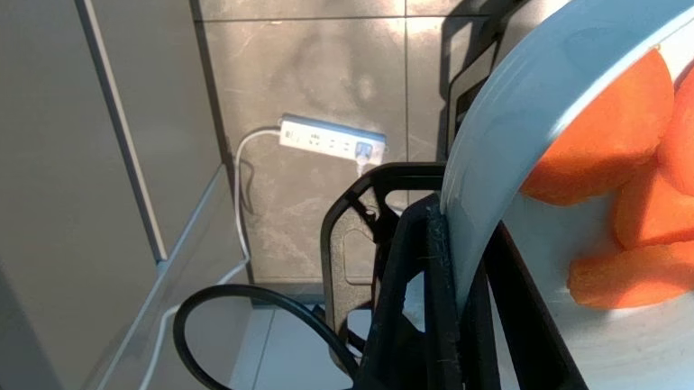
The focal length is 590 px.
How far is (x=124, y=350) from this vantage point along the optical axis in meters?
0.723

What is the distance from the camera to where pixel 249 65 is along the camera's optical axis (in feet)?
3.773

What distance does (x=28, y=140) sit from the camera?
0.570m

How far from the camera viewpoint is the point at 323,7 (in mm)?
1085

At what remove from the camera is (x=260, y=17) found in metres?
1.104

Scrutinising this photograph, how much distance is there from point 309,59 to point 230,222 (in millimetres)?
345

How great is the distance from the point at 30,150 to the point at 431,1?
2.374 ft

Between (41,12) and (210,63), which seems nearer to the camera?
(41,12)

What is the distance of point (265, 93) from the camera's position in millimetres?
1176

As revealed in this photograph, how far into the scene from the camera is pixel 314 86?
1.160 meters

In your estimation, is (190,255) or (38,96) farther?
(190,255)

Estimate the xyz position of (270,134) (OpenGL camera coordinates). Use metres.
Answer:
(-0.150, 0.120, -1.218)

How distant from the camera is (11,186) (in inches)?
21.37

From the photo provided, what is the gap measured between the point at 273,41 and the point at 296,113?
0.472 ft

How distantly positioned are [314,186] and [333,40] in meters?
0.316

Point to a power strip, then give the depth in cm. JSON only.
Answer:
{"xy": [330, 143], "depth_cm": 118.2}

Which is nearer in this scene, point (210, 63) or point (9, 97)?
point (9, 97)

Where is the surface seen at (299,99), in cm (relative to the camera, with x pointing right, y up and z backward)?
(-8.8, 18.4, -117.5)
